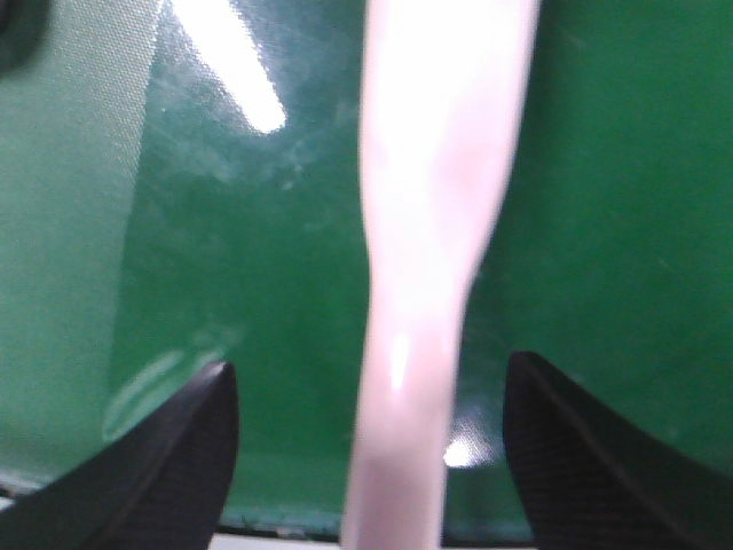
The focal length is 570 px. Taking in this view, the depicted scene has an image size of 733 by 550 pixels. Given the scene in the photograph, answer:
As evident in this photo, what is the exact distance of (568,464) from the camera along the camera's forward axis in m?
0.088

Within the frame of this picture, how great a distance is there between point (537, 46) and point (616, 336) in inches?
4.23

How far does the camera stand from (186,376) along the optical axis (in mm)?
223

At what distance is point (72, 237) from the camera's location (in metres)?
0.212

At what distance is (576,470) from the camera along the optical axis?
0.279ft

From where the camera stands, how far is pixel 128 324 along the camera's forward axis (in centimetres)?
22.0

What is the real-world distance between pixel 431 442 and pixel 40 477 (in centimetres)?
18.0

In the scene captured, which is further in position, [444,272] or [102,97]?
[102,97]

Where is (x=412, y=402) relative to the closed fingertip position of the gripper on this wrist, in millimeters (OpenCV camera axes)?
(11, 7, 23)

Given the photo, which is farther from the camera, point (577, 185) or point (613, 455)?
point (577, 185)

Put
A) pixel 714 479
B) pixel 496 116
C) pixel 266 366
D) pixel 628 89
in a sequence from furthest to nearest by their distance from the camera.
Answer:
pixel 266 366, pixel 628 89, pixel 496 116, pixel 714 479

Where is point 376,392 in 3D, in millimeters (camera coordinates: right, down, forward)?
(2, 35, 145)

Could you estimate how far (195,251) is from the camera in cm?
21.1

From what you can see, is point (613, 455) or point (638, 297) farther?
point (638, 297)

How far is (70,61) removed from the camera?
0.198 m

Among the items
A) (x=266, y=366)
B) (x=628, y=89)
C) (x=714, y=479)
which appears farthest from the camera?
(x=266, y=366)

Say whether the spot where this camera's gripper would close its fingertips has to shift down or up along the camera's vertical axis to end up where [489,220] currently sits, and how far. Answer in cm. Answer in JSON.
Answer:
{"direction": "up", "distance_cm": 3.9}

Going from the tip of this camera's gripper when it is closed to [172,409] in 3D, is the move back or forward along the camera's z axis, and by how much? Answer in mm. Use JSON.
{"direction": "back", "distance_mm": 26}

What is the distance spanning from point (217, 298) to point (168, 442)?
0.134 m

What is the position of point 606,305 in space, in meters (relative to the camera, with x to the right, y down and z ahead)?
(0.087, 0.018, 0.208)

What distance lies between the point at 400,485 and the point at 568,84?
137mm

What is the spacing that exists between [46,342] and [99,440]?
0.149 feet

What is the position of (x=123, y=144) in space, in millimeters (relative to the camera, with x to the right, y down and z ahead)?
(-88, -40, 204)

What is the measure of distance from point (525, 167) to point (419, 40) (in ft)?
0.251

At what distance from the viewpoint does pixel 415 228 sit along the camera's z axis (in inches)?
5.64

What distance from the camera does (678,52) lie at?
0.615ft

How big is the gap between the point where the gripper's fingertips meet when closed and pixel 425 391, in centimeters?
2.8
